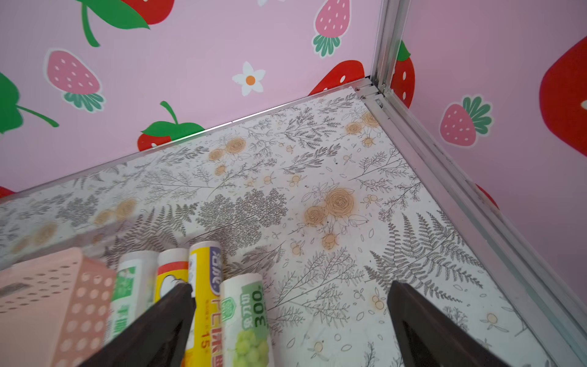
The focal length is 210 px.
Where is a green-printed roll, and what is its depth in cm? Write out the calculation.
Location: (245, 311)
Opposite edges: (222, 322), (267, 319)
Apparent span = √((267 - 222)² + (322 - 319)²) = 45 px
Physical span ≈ 4.6 cm
Distance from the camera = focal length · physical span / apparent span = 210 · 4.6 / 45 = 21.5 cm
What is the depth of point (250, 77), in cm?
39.7
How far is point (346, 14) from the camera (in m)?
0.36
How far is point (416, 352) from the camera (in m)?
0.08
